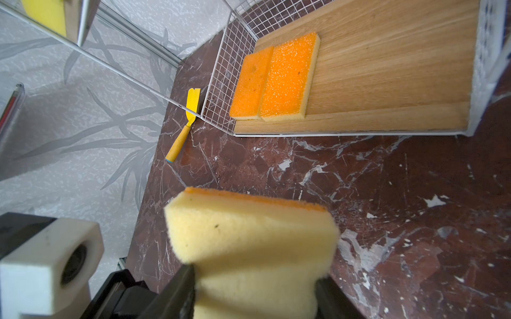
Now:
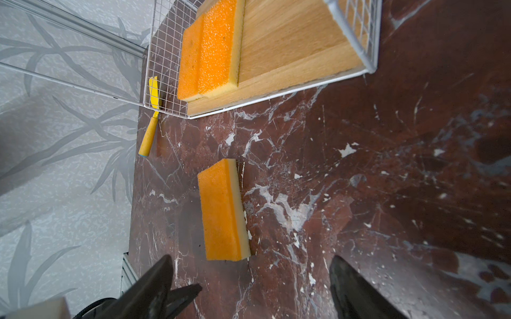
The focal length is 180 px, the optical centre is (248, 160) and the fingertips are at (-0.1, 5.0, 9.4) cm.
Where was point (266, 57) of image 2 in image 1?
[343, 98]
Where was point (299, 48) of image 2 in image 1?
[385, 98]
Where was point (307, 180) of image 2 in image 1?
[383, 222]
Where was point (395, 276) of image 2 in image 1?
out of view
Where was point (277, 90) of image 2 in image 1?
[356, 130]
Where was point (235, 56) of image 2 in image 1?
[307, 90]
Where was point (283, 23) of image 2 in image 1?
[366, 73]
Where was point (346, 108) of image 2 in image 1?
[434, 161]
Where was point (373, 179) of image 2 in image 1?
[466, 234]
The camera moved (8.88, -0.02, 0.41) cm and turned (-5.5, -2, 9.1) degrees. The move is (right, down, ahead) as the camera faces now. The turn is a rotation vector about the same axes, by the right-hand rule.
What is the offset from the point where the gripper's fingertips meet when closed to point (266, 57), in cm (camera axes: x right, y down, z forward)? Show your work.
In image 1: (343, 98)
Lens distortion: small
Corrected for the turn = (343, 98) rotated by (5.5, 2, -9.1) degrees = (342, 61)
Parallax in x = 342 − 266 = 76 px
Pixels from centre = 342 − 248 = 94 px
Depth = (focal length × move right − pixels from centre × move ahead) ÷ parallax = (180 × 8.88 − 94 × 0.41) ÷ 76 = (1598.4 − 38.54) ÷ 76 = 1559.86 ÷ 76 = 20.5 cm
Right of the camera ≈ 2.1 cm
Down from the camera ≈ -11.1 cm
From the fingertips = (right, down, depth) − fingertips = (2.1, -11.1, 20.5) − (-0.1, 5.0, 9.4) = (2.2, -16.1, 11.1) cm
Would the fingertips close on that exact spot? no
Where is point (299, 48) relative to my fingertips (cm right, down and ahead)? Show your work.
In image 1: (385, 98)
Lens distortion: small
Corrected for the turn = (385, 98) rotated by (5.5, 2, -9.1) degrees = (388, 53)
Parallax in x = 388 − 299 = 89 px
Pixels from centre = 388 − 248 = 140 px
Depth = (focal length × move right − pixels from centre × move ahead) ÷ parallax = (180 × 8.88 − 140 × 0.41) ÷ 89 = (1598.4 − 57.4) ÷ 89 = 1541 ÷ 89 = 17.3 cm
Right of the camera ≈ 4.9 cm
Down from the camera ≈ -10.1 cm
From the fingertips = (right, down, depth) − fingertips = (4.9, -10.1, 17.3) − (-0.1, 5.0, 9.4) = (5.0, -15.1, 7.9) cm
Would the fingertips close on that exact spot? no
